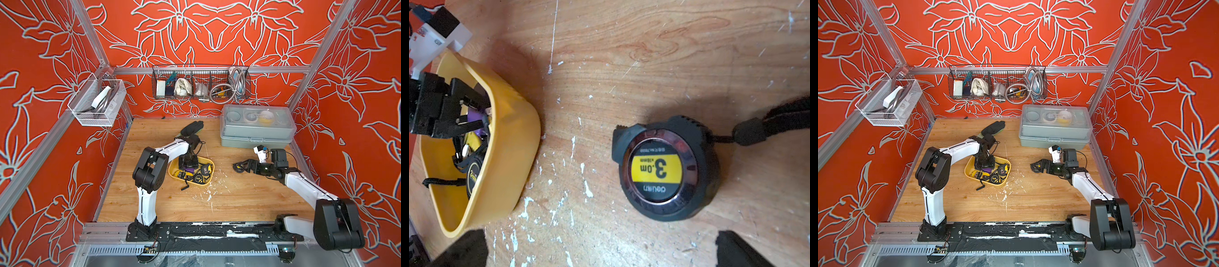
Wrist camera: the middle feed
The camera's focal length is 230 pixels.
I need to line up with the round black tape measure at (666,168). How far sideways? A rough figure will do.
Right: 35 millimetres.
The gripper needs to line up with the tub at (512,139); what side-to-side move does that take? A rough figure will do.
Left: 96 millimetres.
By how much should the gripper move forward to bring its tips level with the tub at (512,139)? A rough figure will do.
141 millimetres.
